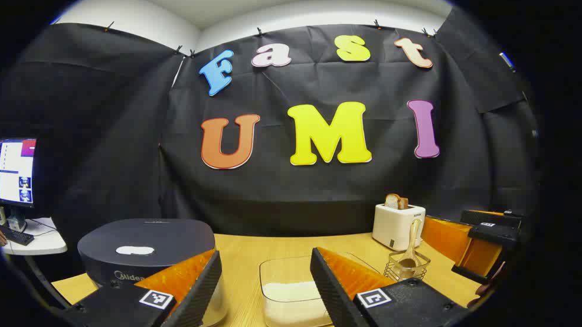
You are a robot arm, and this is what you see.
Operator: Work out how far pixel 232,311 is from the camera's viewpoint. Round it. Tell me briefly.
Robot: Pixel 232,311 sits 24 cm from the camera.
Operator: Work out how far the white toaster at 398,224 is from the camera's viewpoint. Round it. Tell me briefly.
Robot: The white toaster at 398,224 sits 49 cm from the camera.
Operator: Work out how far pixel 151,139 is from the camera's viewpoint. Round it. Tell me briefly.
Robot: Pixel 151,139 sits 81 cm from the camera.
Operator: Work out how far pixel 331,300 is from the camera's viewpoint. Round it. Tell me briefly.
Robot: Pixel 331,300 sits 8 cm from the camera.
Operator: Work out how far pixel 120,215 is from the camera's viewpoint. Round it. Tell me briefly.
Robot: Pixel 120,215 sits 60 cm from the camera.
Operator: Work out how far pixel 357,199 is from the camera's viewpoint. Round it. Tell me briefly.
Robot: Pixel 357,199 sits 69 cm from the camera.
